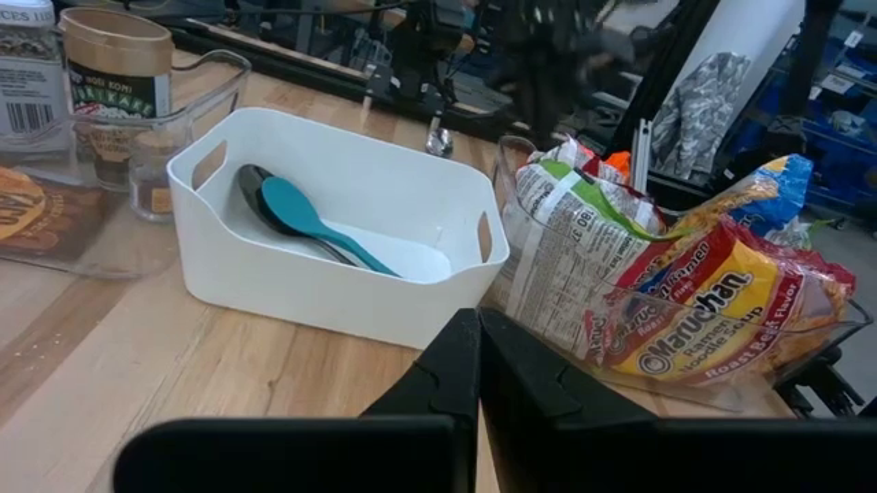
Is the white bin located at [406, 199] too wide for the jaws at an opening of 30 centimetres? Return a boolean.
=> false
In the wrist camera's frame, what's the left/right, up/down and forward/back translation from the teal spoon located at [288, 203] to the white bin located at [406, 199]? (Unit: centimeters) Count right and up and forward as positive.
=> +9.0, +0.7, +3.4
